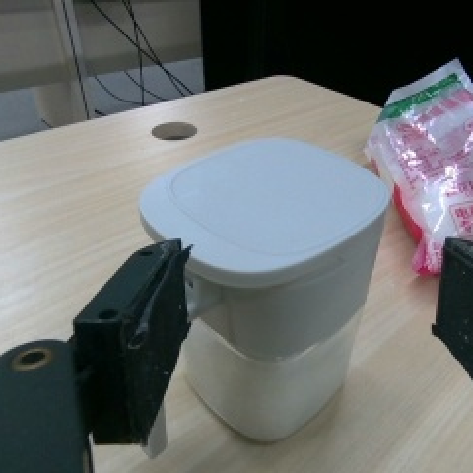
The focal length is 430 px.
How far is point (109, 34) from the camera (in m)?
1.538
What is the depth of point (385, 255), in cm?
31.4
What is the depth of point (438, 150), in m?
0.328
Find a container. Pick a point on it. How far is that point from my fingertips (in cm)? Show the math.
Where the fingertips would meet: at (316, 264), depth ≈ 11.4 cm
Container: at (267, 207), depth ≈ 15.2 cm
Forward = object depth − fingertip depth = 15.2 − 11.4 = 3.8 cm
Right of the fingertips ≈ -1.4 cm
Down from the fingertips ≈ -1.8 cm
Distance = √(forward² + right² + down²) = √(3.8² + (-1.4)² + (-1.8)²) = 4.4 cm
